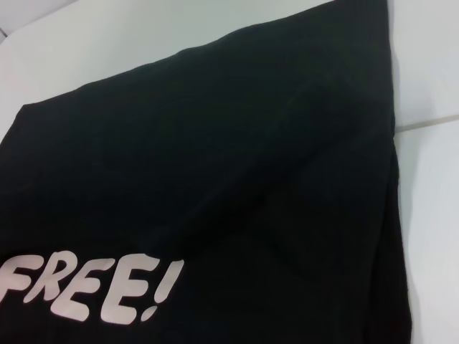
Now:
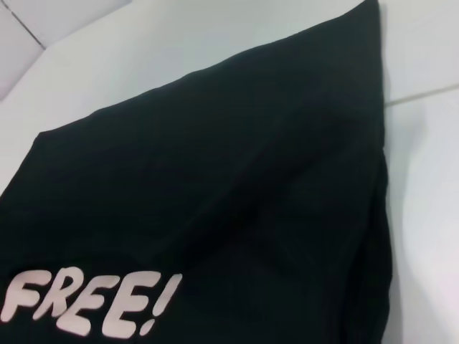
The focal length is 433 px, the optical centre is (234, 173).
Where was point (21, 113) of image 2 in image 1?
out of view
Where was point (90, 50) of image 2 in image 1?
[56, 41]
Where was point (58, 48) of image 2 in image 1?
[20, 37]
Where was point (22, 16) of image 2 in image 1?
out of view
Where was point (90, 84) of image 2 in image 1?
[56, 81]
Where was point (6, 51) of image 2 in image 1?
out of view
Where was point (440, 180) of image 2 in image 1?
out of view
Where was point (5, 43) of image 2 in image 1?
out of view
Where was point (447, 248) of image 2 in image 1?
out of view
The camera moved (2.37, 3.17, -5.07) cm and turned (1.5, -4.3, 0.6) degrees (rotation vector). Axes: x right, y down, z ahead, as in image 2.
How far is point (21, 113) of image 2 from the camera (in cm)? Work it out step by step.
In image 1: out of view, so can't triangulate
Estimated depth ≈ 84.9 cm
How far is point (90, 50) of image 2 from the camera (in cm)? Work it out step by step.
In image 1: (56, 41)
Lens distortion: small
Without the rotation = (56, 41) rotated by (-1.5, 4.3, -0.6) degrees = (93, 58)
Disparity in y = 58 - 50 = 8 px, too small to triangulate
Estimated depth ≈ 90.1 cm
